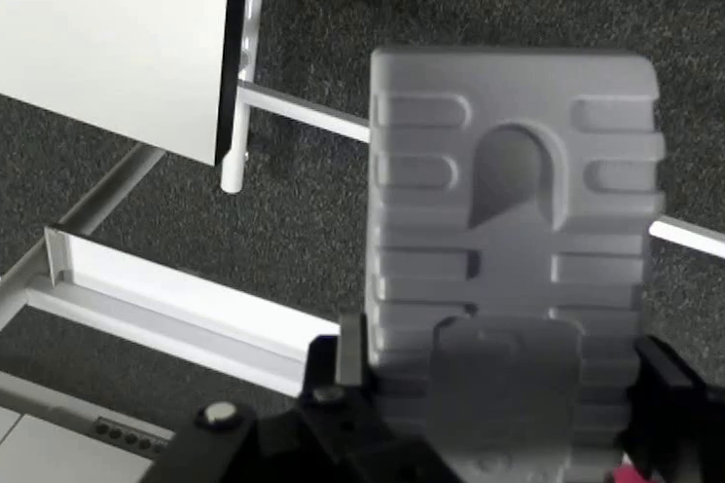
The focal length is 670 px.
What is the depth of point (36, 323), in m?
1.913
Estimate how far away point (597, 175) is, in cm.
13.1
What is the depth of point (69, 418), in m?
2.067
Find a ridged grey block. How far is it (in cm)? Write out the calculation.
Pixel: (517, 143)
Edge pixels: (366, 274), (643, 282)
Size in the image = sqrt((643 - 366)^2 + (282 - 274)^2) = 277 px
Physical size ≈ 5.7 cm
Depth = focal length * physical size / size in the image = 670 * 5.7 / 277 = 13.8 cm
